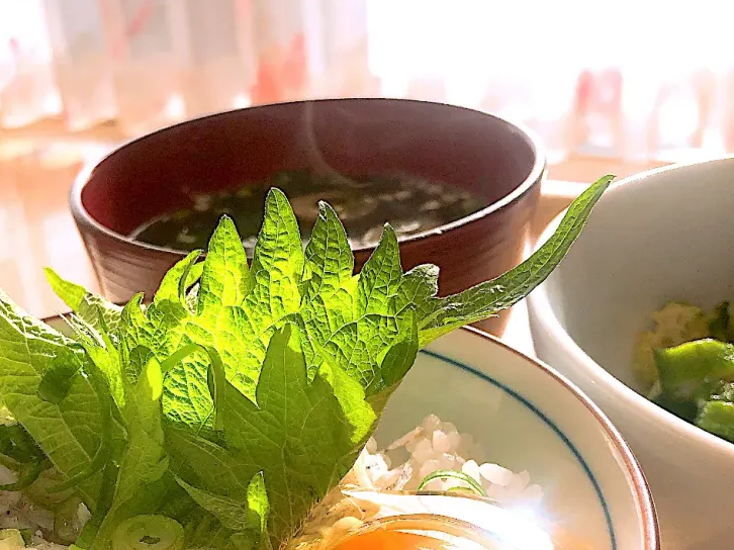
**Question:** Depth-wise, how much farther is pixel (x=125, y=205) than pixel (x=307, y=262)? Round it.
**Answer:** 12 cm

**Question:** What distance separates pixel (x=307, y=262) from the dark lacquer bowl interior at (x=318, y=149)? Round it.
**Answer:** 14 cm

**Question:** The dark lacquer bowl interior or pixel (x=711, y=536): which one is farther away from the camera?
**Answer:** the dark lacquer bowl interior

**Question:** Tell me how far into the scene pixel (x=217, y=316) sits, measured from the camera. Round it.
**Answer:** 29 cm

